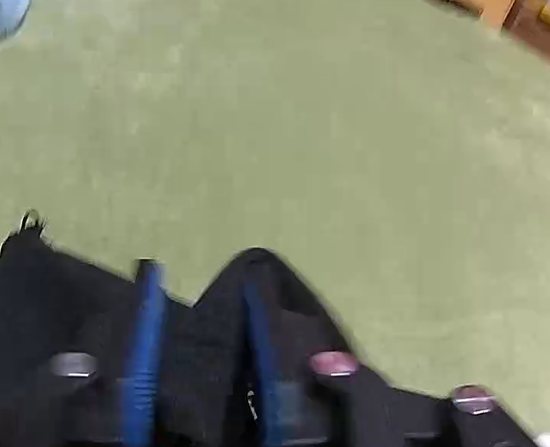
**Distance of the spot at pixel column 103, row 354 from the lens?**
83 mm

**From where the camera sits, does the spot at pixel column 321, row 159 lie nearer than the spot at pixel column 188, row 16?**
yes

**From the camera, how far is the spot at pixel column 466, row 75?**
732 mm

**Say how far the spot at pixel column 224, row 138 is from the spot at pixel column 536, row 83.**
730 mm

